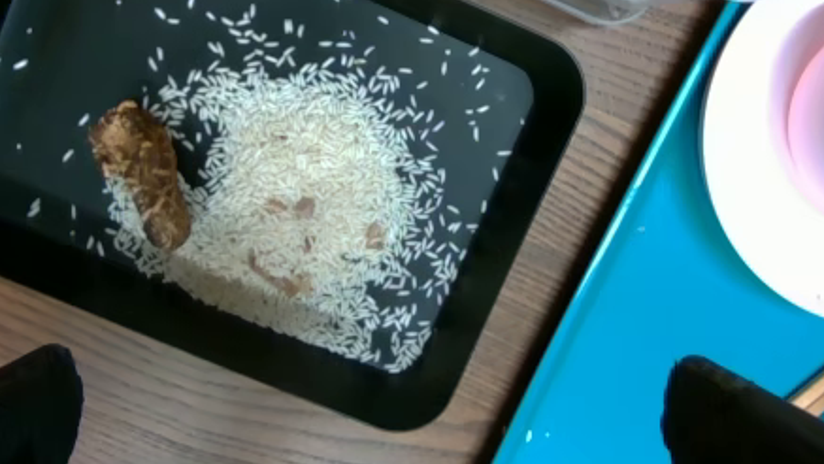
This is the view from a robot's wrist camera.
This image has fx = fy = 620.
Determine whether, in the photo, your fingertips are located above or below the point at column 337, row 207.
below
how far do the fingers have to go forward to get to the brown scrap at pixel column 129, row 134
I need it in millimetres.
177
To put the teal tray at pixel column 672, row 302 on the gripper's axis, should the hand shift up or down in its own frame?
down
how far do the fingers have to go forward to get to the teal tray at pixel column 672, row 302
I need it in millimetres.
176
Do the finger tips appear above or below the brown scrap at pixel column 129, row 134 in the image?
below
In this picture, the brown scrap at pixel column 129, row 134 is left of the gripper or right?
left
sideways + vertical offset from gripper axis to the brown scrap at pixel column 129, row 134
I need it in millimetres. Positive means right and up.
[-108, -35]
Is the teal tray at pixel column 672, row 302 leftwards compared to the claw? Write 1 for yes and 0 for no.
0
